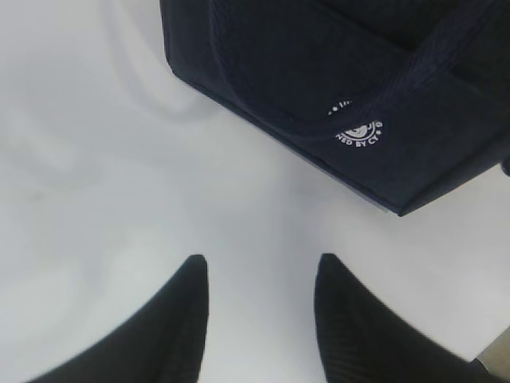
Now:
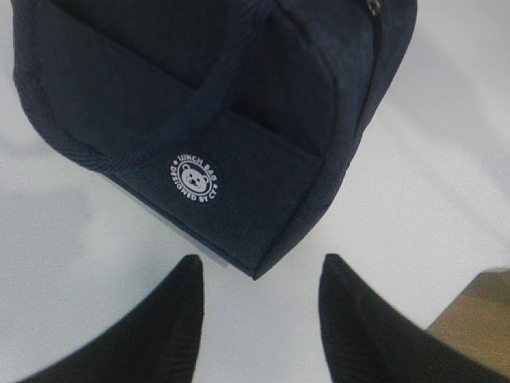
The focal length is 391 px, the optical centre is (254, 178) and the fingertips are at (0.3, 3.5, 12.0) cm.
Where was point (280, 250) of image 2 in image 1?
[434, 192]
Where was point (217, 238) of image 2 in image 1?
[368, 179]
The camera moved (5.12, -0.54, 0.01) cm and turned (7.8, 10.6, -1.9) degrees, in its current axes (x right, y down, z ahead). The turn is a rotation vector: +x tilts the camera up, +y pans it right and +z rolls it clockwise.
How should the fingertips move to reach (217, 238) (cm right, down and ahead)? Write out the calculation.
In image 1: (368, 179)
Lens distortion: small
Corrected for the turn = (368, 179) rotated by (-7.8, -10.6, 1.9) degrees = (292, 234)
Shift in x = 292 - 217 = 75 px
Pixels from centre = 292 - 254 = 38 px
Depth = (focal length * move right - pixels from centre * move ahead) / shift = (391 * 5.12 - 38 * 0.01) / 75 = (2001.92 - 0.38) / 75 = 2001.54 / 75 = 26.7 cm
Right of the camera = (x - centre x) * depth / focal length = (217 - 254) * 26.7 / 391 = -2.5 cm
Down from the camera = (y - centre y) * depth / focal length = (238 - 178) * 26.7 / 391 = 4.1 cm
From the fingertips = (right, down, depth) - fingertips = (-2.5, 4.1, 26.7) - (0.3, 3.5, 12.0) = (-2.8, 0.6, 14.7) cm
Is that point where the fingertips would close? no
